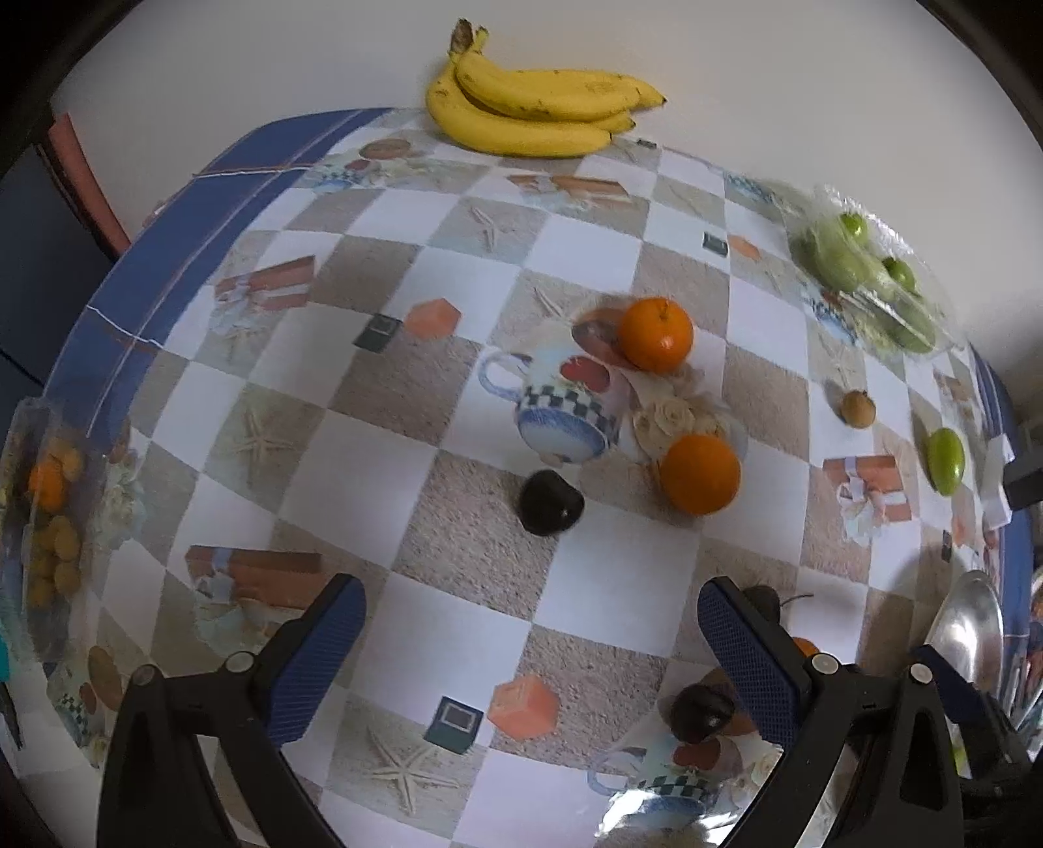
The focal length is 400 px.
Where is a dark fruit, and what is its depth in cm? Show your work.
Location: (549, 504)
Edge pixels: (521, 485), (572, 527)
Size in the image = sqrt((572 - 521)**2 + (527 - 485)**2) = 66 px
Actual size ~ 2.8 cm
Distance = focal length * actual size / size in the image = 400 * 2.8 / 66 = 17.0 cm
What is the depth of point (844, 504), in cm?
19.0
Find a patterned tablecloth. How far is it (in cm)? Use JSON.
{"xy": [587, 261], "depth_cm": 23.2}
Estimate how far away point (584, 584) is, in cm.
17.2
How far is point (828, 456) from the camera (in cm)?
19.9
